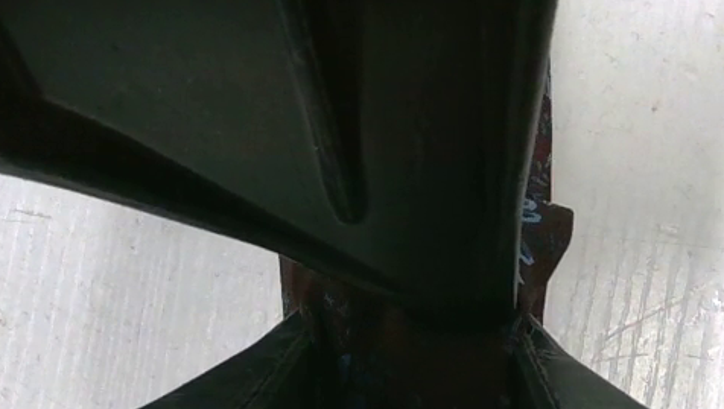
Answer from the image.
depth of the spot at pixel (x=663, y=37) (cm): 16
excess range of the spot at pixel (x=379, y=315) relative to the spot at pixel (x=484, y=145) (cm): 4
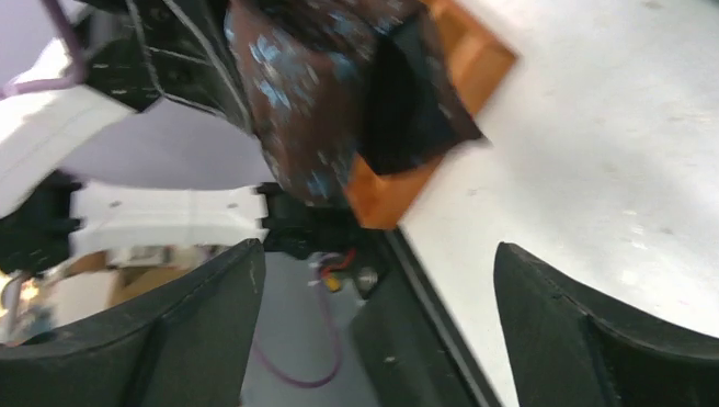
depth of the spot at pixel (x=640, y=290) (cm): 36
excess range of the spot at pixel (x=183, y=111) relative to the spot at pixel (x=208, y=371) (cm): 69
